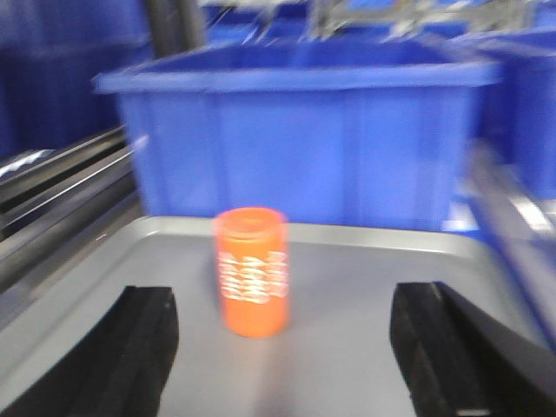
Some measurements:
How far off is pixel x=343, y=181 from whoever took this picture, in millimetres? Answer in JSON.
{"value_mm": 421}

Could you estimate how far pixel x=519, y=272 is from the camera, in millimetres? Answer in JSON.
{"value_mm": 344}

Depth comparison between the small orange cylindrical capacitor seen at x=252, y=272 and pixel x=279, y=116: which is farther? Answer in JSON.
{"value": "pixel x=279, y=116"}

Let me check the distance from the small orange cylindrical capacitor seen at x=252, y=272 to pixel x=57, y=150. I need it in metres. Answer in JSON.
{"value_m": 0.525}

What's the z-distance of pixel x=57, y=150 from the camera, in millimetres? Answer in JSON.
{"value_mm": 681}

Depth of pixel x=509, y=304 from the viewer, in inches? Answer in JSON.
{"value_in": 12.8}

